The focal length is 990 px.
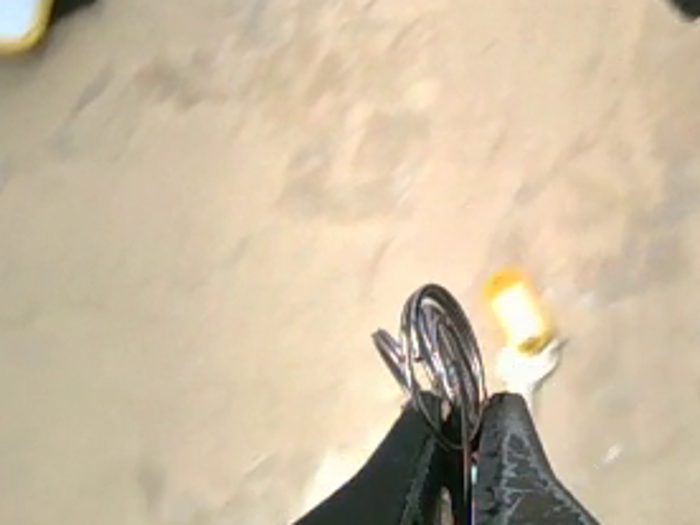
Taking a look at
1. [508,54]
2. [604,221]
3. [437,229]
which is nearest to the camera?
[604,221]

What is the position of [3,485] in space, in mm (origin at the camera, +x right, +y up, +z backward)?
(-168, -110, -524)

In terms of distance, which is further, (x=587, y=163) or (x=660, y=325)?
(x=587, y=163)

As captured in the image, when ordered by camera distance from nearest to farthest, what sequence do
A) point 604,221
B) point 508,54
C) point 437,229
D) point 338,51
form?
point 604,221 → point 437,229 → point 508,54 → point 338,51

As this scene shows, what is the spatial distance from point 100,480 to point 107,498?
1.1 cm

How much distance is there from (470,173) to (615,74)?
96 millimetres

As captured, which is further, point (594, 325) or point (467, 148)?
point (467, 148)

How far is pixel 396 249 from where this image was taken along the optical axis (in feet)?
1.68

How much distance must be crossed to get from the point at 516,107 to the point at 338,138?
0.10 metres

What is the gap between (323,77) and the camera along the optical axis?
1.934 feet

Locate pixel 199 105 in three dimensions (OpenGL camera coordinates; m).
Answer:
(-0.087, 0.094, -0.613)

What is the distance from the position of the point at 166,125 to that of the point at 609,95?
26.5 centimetres

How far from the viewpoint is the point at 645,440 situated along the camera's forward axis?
41.6 centimetres

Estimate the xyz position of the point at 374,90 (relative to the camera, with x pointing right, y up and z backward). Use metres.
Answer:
(0.015, 0.099, -0.571)

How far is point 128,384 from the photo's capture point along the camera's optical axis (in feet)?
1.73

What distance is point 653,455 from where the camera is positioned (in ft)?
1.35

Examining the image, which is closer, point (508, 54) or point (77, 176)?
point (508, 54)

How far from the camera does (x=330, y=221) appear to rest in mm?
536

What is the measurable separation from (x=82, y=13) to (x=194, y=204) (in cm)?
19.9

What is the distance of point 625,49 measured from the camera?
0.52 metres

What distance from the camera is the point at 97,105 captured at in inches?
25.31

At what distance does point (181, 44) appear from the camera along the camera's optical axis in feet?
2.12

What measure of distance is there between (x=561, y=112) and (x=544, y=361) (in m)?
0.14
